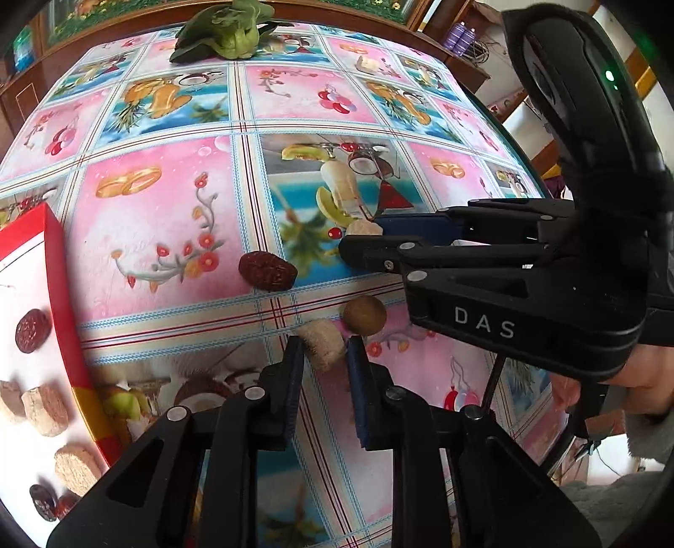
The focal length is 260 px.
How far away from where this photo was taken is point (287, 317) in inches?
5.25

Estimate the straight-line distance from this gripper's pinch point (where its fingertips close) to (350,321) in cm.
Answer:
1.8

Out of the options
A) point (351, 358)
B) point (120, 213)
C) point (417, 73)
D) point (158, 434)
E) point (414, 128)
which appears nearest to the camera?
point (158, 434)

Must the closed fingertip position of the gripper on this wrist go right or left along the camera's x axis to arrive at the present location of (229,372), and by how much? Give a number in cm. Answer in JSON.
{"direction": "left", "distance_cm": 4.6}

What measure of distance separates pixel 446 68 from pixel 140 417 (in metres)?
0.74

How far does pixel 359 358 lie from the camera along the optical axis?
10.0 centimetres

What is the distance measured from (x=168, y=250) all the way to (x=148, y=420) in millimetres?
93

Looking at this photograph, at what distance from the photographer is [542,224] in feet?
0.30

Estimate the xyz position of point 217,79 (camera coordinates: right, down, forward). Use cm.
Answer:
(-11.2, -20.8, 19.8)

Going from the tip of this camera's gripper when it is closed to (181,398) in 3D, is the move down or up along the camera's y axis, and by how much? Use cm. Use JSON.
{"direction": "down", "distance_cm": 2.4}

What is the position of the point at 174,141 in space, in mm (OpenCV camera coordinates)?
(-114, -103, 154)

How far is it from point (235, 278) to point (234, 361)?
0.143ft

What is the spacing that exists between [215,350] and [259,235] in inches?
2.70

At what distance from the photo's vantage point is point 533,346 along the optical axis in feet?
0.17

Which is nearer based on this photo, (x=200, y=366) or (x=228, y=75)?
(x=200, y=366)

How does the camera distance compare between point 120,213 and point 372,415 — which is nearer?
point 372,415

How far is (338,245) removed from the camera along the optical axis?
159 millimetres

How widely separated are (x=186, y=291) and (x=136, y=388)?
59 mm

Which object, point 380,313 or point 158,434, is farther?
point 380,313

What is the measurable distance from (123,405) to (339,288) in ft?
0.45

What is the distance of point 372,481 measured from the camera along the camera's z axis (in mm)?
109

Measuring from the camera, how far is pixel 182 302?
120 mm

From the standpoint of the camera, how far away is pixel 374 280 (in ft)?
0.51

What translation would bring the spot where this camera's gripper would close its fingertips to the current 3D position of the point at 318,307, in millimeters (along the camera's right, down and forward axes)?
(-3, -18, 10)

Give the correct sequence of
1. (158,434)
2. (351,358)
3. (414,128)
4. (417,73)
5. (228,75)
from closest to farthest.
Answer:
(158,434)
(351,358)
(228,75)
(414,128)
(417,73)

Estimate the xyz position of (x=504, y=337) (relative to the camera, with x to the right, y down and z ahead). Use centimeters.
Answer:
(5.0, 1.7, 5.8)

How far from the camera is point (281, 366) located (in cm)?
9.5
